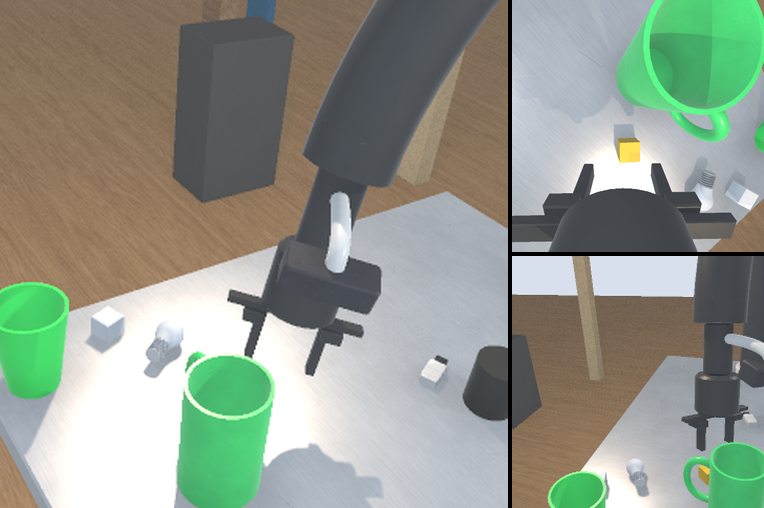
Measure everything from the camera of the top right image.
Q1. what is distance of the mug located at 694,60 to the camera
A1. 5.7 inches

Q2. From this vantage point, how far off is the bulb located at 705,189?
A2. 7.8 inches

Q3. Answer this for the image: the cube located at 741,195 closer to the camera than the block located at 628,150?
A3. no

